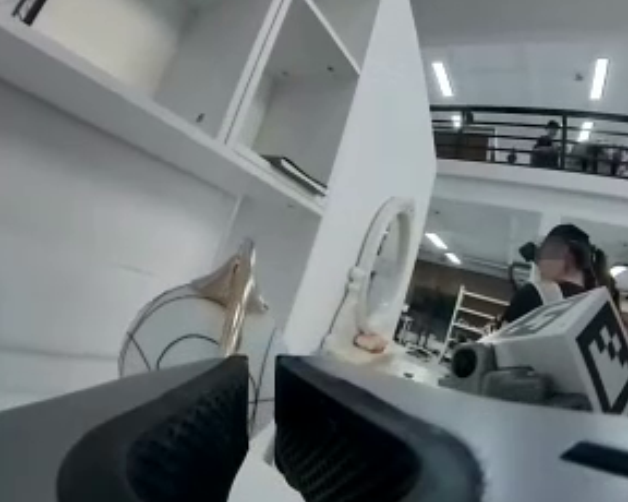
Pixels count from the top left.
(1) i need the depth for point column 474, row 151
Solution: Around 14.4 feet
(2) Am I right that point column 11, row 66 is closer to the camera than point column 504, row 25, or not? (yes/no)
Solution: Yes
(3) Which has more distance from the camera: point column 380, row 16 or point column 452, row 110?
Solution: Point column 452, row 110
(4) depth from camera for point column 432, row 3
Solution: Around 13.2 feet
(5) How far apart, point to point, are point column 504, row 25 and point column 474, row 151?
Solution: Around 6.2 feet
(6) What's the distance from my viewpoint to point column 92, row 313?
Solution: Around 1.8 feet
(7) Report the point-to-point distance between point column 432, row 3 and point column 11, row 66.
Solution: Around 18.3 feet
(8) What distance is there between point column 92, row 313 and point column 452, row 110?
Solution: Around 17.5 feet
